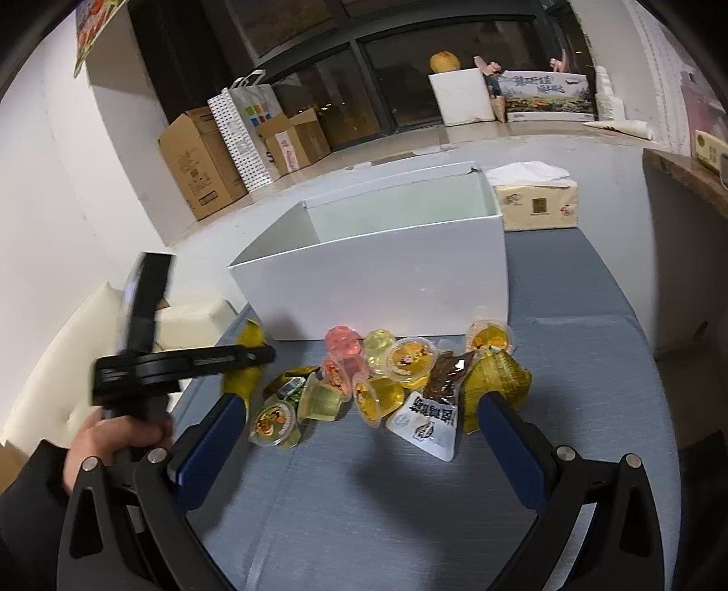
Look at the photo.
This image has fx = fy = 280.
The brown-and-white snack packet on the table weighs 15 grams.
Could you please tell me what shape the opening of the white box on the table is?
The opening of the white box is rectangular.

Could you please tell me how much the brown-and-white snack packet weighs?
The brown-and-white snack packet weighs 15 grams.

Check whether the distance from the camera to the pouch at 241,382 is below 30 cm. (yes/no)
Yes.

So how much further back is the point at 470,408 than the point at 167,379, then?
4.3 cm.

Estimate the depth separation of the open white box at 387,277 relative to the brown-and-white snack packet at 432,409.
3.5 cm.

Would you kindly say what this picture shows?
The picture shows small cups and wrapped snacks on a table in front of an open white box, with black grippers in view.

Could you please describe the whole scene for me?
A table with a blue-grey cover holds an open white box, with a pile of small jelly cups and wrapped snacks in front of it. A hand holding a black gripper device is at the left, near a yellow wrapped item. Behind the table, cardboard boxes, a bag and other items sit on a ledge below dark windows.

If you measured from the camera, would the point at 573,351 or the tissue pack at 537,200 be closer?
The point at 573,351.

